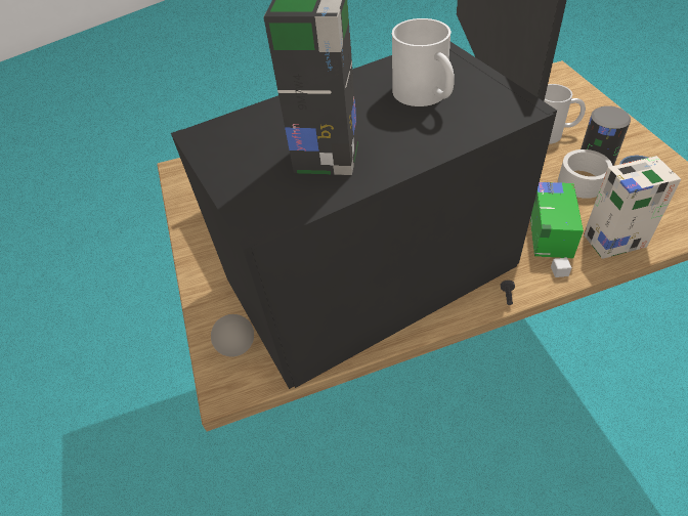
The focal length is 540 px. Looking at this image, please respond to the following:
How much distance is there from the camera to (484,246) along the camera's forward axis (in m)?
0.843

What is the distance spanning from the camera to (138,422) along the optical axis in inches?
66.71

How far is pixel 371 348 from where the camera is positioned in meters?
0.861

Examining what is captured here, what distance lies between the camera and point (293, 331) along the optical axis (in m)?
0.728

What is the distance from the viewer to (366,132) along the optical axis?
71.4 centimetres

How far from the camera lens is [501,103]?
2.410 feet

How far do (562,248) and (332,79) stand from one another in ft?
1.862

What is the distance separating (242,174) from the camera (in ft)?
2.218

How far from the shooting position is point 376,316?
81.3 centimetres

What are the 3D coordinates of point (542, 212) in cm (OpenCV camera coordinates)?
(34.8, -8.0, 93.1)

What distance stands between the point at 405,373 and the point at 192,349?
972mm

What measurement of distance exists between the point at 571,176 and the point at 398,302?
47.3 cm

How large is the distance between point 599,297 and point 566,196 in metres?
1.058

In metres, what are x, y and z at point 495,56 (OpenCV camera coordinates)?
(0.292, -0.389, 1.029)

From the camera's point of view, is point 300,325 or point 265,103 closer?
point 300,325

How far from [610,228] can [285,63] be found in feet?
2.072

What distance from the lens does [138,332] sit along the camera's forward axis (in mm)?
1922

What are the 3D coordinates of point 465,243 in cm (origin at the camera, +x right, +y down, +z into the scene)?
(18.4, -2.2, 80.7)

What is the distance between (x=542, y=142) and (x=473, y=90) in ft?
0.401
